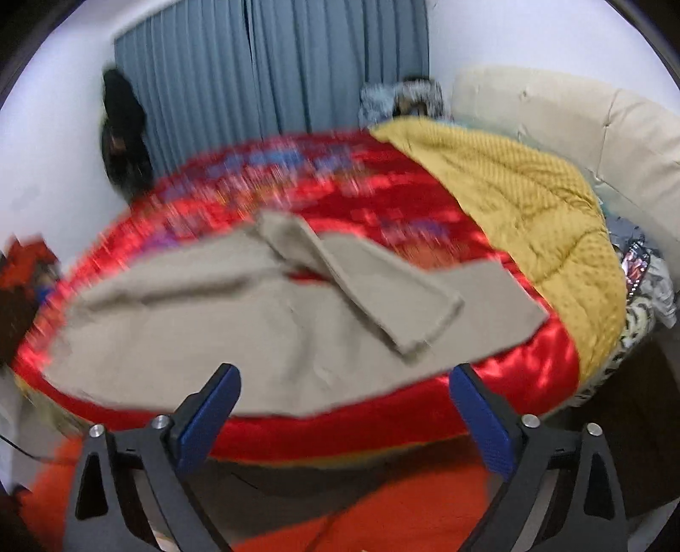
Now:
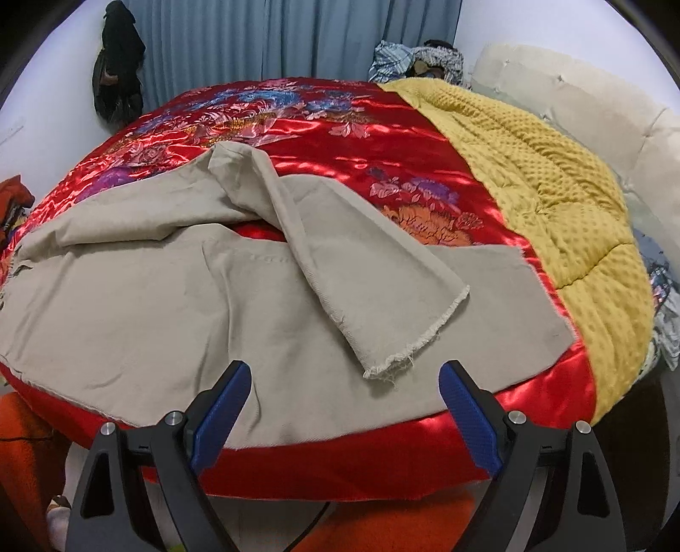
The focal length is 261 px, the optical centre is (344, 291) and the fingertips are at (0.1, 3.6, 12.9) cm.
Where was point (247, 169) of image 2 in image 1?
[297, 235]
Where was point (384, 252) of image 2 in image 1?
[401, 281]
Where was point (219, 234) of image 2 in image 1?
[280, 283]
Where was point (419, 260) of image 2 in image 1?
[425, 283]
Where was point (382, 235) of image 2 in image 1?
[398, 270]
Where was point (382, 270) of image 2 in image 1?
[401, 292]
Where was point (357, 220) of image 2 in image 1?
[379, 263]
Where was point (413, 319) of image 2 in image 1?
[425, 318]
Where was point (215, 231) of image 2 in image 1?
[276, 281]
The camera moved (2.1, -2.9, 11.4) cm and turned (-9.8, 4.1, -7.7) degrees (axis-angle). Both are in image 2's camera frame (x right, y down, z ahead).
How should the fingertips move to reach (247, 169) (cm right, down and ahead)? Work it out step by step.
Same point in image 1: (297, 235)
Lens distortion: too large to triangulate
Depth by eye ≈ 24.8 cm
Right of the camera ≈ -10.5 cm
Down from the camera ≈ -13.3 cm
Offset = (right, down, depth) − fingertips = (-10.5, -13.3, 24.8) − (0.1, 3.6, 12.9) = (-10.6, -16.9, 11.9) cm
Is that point where the fingertips would close? no
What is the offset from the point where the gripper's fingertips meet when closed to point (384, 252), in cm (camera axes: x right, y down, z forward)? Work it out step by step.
Same point in image 1: (401, 281)
Lens distortion: small
Corrected for the turn = (401, 281) rotated by (9.8, -4.1, 7.7) degrees = (386, 243)
Parallax in y = 243 − 252 = -9 px, too small to triangulate
Depth by eye ≈ 24.2 cm
Right of the camera = (x − centre x) × depth ÷ focal length = (384 − 344) × 24.2 ÷ 261 = 3.7 cm
Down from the camera = (y − centre y) × depth ÷ focal length = (252 − 291) × 24.2 ÷ 261 = -3.6 cm
Offset = (right, down, depth) − fingertips = (3.7, -3.6, 24.2) − (0.1, 3.6, 12.9) = (3.6, -7.2, 11.3) cm
Is that point where the fingertips would close? no
